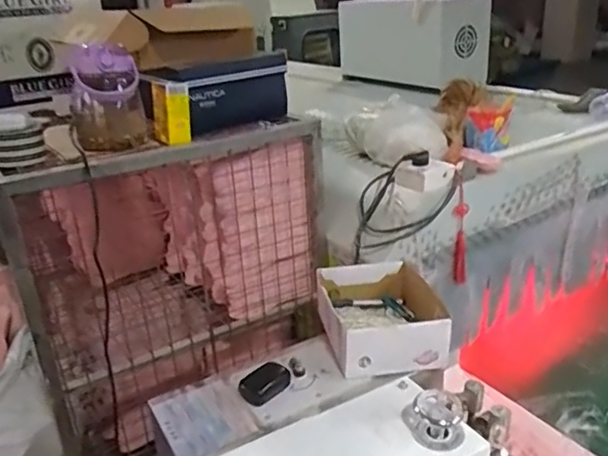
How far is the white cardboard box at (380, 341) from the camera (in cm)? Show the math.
Opposite edges: (319, 317), (451, 318)
Physical span ≈ 22.8 cm
Span in pixels = √((451 - 319)² + (318 - 317)²) = 132 px
Focal length ≈ 570 px
Depth = focal length · physical span / span in pixels = 570 · 22.8 / 132 = 98.5 cm
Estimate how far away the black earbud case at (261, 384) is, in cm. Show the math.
Opposite edges: (243, 398), (286, 367)
Physical span ≈ 8.1 cm
Span in pixels = √((286 - 243)² + (398 - 367)²) = 53 px
Depth = focal length · physical span / span in pixels = 570 · 8.1 / 53 = 87.1 cm
